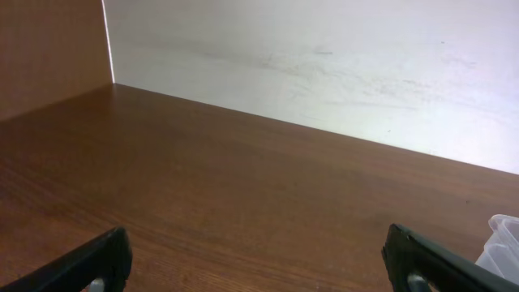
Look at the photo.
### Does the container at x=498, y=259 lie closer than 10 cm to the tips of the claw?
No.

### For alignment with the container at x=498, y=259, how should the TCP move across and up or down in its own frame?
Right by 21.8 cm, down by 12.6 cm.

